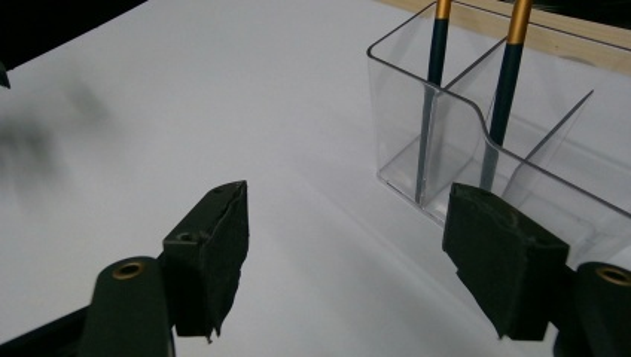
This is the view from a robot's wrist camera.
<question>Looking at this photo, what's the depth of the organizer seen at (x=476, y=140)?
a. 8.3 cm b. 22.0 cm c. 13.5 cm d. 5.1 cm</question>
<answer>c. 13.5 cm</answer>
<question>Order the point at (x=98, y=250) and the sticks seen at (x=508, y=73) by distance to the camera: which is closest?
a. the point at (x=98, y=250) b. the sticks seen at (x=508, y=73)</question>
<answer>b. the sticks seen at (x=508, y=73)</answer>
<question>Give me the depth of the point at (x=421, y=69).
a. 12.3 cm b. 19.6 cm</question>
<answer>b. 19.6 cm</answer>
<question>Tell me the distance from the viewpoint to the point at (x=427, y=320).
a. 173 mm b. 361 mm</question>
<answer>a. 173 mm</answer>
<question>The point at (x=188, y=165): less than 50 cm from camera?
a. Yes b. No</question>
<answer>a. Yes</answer>
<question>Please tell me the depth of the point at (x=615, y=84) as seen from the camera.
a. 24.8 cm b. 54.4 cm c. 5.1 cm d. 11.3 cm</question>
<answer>a. 24.8 cm</answer>
